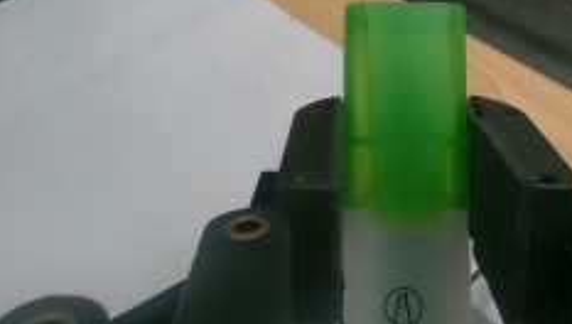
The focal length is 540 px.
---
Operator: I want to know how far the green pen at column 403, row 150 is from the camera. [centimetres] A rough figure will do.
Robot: 9
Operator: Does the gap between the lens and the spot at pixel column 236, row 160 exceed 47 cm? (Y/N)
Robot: N
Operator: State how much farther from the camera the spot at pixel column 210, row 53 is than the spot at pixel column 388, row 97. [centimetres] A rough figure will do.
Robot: 31
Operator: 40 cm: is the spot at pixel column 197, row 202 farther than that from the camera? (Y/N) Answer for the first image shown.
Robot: N
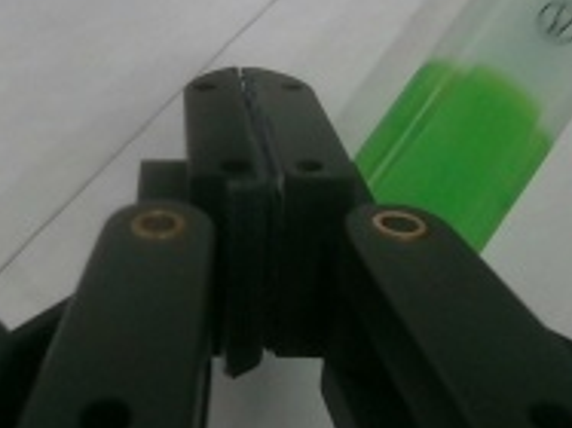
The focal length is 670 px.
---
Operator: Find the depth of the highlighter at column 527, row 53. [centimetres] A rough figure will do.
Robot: 12
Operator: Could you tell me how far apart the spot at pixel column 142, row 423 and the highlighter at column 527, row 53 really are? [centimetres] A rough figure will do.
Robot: 10
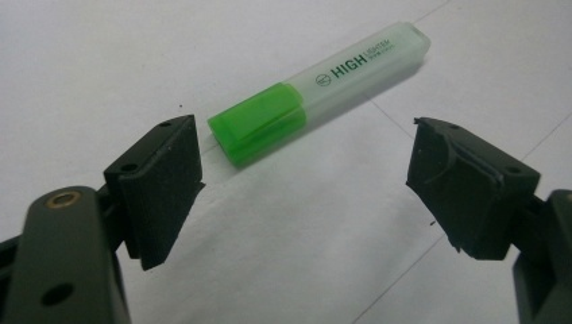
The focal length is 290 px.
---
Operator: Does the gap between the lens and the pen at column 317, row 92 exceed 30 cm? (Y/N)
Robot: N
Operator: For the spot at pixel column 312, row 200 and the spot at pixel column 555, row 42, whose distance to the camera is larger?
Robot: spot at pixel column 555, row 42
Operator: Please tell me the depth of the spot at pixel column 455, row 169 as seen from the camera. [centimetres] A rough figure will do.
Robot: 8
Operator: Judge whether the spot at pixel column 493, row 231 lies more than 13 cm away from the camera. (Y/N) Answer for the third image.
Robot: N
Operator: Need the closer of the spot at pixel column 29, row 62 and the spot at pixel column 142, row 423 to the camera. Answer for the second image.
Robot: spot at pixel column 142, row 423
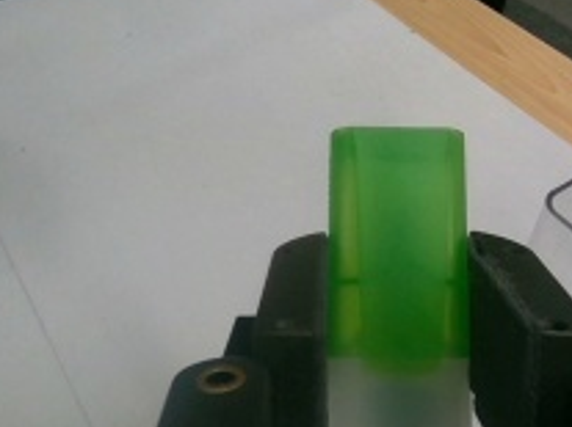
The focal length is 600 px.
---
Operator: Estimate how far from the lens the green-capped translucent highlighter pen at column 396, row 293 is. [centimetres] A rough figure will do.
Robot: 9
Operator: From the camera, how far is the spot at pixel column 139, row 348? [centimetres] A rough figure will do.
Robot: 27
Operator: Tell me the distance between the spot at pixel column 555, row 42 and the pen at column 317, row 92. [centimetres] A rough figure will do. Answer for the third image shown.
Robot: 14
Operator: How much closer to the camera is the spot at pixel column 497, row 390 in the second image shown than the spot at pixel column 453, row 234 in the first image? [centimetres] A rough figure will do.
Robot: 3
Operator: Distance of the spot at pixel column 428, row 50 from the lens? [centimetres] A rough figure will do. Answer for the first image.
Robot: 9
